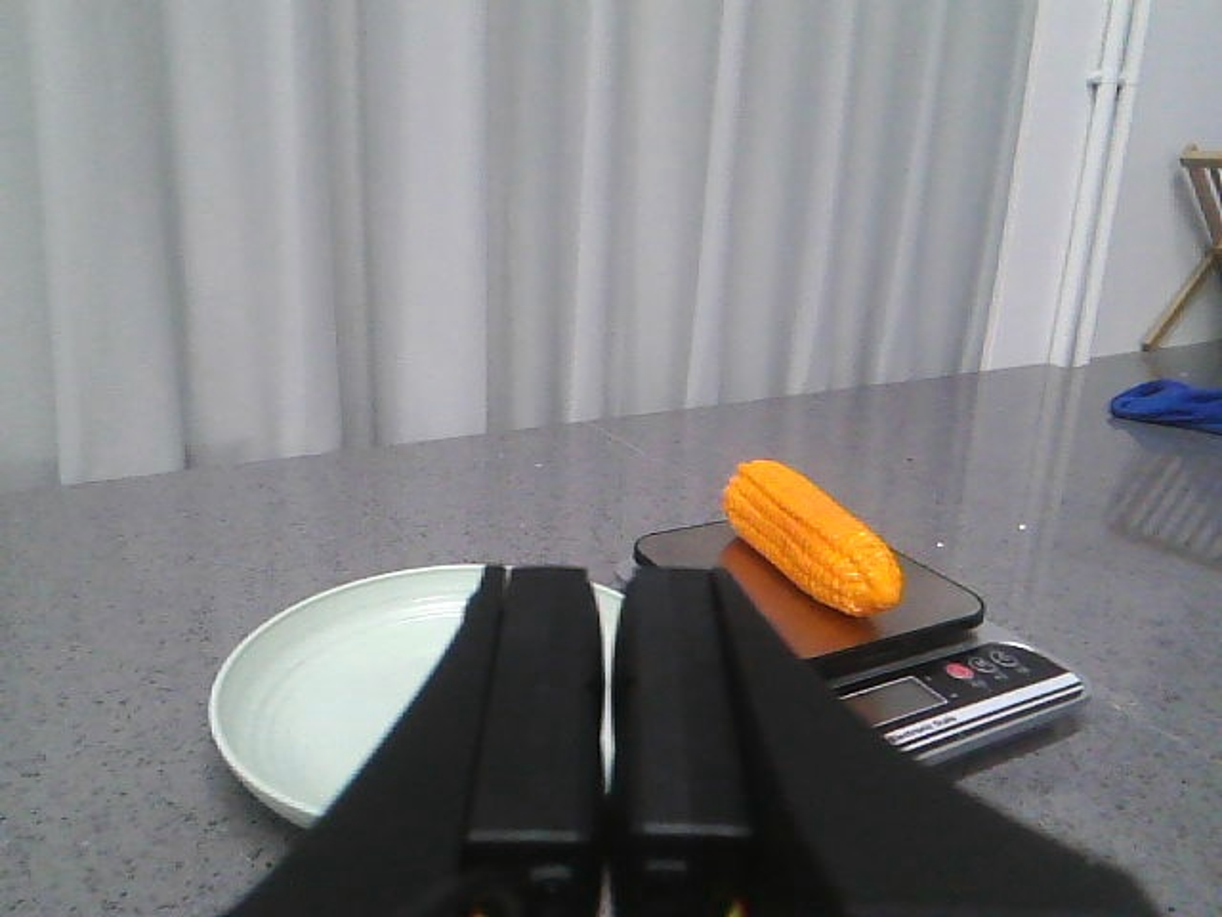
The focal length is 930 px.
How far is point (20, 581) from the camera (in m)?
0.520
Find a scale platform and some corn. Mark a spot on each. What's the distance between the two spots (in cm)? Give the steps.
Scale platform: pixel (940, 679), depth ≈ 41.9 cm
Corn: pixel (812, 539), depth ≈ 45.0 cm
Offset in the image plane ≈ 7.6 cm
Depth offset = 45.0 − 41.9 = 3.1 cm
Straight-line distance = √(offset in the image plane² + depth offset²) = √(7.6² + 3.1²) = 8.2 cm
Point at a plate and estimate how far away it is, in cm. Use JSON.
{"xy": [308, 696], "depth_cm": 41.5}
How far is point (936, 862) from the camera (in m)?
0.063
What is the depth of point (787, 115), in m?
0.902
